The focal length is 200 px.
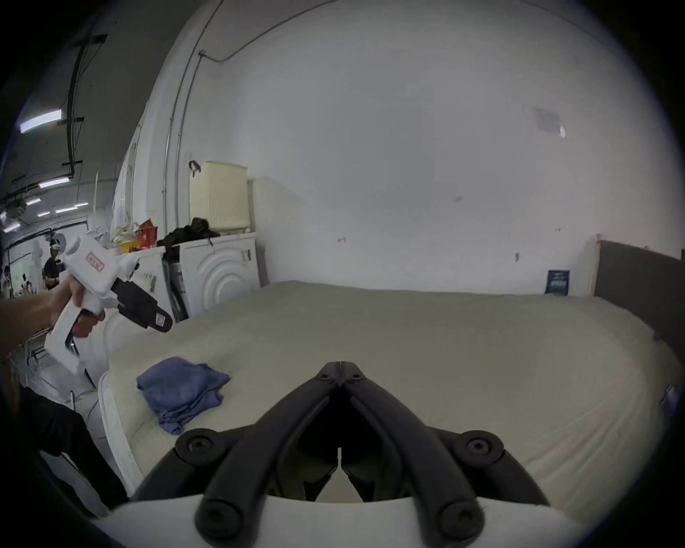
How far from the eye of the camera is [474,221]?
0.851 m

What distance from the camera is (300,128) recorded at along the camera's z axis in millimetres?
1092

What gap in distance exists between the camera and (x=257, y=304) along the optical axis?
2.981 ft

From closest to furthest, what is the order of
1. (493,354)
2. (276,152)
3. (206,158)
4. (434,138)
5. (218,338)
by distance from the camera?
1. (493,354)
2. (218,338)
3. (434,138)
4. (276,152)
5. (206,158)

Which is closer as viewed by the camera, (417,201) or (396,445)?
(396,445)

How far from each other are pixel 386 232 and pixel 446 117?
0.731 m

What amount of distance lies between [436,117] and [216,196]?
4.422ft

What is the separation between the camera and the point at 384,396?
74mm

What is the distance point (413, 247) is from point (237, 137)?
5.440 ft

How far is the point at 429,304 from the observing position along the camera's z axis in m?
0.800

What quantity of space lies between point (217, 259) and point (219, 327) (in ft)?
1.656

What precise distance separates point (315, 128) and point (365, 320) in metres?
1.160

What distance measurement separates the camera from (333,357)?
0.487 m

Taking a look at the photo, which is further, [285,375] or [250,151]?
[250,151]

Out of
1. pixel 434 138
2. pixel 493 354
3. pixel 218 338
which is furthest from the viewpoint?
pixel 434 138

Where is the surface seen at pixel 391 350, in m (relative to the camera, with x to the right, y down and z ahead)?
(0.128, 0.199, 0.501)

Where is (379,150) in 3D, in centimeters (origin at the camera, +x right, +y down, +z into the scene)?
(20.0, -66.9, 95.2)

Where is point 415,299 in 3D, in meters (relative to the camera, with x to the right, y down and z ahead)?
(0.329, 0.115, 0.879)

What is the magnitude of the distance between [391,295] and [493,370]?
64.3 centimetres

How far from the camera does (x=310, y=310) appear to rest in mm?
821

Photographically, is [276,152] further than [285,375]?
Yes

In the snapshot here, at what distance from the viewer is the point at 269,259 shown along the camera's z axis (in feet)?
4.642

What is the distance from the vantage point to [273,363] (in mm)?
462
